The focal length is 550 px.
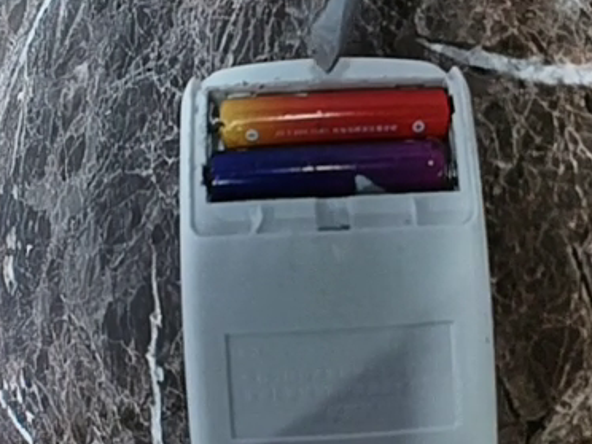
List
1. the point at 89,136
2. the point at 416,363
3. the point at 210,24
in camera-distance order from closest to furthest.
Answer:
the point at 416,363 → the point at 210,24 → the point at 89,136

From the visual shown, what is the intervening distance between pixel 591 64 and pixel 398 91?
39 millimetres

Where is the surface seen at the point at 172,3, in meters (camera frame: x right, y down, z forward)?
(-0.038, -0.065, 0.152)

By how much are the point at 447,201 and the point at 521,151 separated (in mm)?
24

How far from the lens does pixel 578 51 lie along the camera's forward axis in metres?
0.092

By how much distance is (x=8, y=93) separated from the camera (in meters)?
0.210

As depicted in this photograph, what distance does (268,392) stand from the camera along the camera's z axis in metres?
0.085

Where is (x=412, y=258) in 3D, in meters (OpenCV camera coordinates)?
(0.019, 0.006, 0.087)

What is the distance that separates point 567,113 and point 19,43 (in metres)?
0.211

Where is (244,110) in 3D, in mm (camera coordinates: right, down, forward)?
(-9, -20, 97)

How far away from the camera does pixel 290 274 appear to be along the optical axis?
0.088m

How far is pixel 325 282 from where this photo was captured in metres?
0.088

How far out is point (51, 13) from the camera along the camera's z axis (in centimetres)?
19.1

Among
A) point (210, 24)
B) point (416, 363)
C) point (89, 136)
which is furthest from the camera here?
point (89, 136)

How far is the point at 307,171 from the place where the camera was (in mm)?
94

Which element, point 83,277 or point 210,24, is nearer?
point 210,24

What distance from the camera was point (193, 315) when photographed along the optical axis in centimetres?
8.9

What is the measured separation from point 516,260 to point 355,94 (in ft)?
0.148

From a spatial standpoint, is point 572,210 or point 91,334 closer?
point 572,210

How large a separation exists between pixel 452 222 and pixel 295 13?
0.230 ft

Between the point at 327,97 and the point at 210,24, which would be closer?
the point at 327,97

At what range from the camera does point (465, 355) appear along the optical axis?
84 mm

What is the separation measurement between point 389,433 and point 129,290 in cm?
10.7
